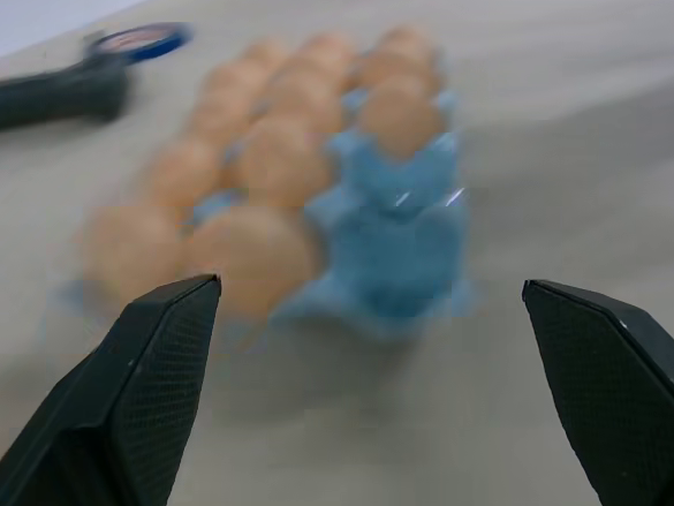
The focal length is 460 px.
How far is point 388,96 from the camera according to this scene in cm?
21.0

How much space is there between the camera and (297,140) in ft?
0.625

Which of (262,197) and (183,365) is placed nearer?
(183,365)

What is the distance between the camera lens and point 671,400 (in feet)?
0.195

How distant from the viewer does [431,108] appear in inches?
8.12

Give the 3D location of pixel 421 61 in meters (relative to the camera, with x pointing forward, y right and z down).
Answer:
(0.250, 0.046, -0.105)

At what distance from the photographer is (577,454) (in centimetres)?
7.8

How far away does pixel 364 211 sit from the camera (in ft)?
0.554

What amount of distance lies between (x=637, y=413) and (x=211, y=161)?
0.179 meters

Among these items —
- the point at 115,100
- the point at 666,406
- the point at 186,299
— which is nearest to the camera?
the point at 666,406

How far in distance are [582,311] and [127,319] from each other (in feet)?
0.254

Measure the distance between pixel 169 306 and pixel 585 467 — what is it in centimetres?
7.6

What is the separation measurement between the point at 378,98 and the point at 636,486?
183 millimetres

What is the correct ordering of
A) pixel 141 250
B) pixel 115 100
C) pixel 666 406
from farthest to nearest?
pixel 115 100
pixel 141 250
pixel 666 406

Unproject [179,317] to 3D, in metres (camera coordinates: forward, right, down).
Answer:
(0.078, -0.027, 0.011)

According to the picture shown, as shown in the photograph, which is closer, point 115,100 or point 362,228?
point 362,228

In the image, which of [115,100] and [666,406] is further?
[115,100]

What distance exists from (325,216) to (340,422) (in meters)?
0.075

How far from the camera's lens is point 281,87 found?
0.233 m

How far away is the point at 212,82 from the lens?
0.257 metres

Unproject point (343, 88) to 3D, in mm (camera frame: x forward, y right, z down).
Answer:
(253, 4, -91)

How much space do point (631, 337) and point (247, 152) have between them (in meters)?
0.156

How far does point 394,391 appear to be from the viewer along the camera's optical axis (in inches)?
5.41
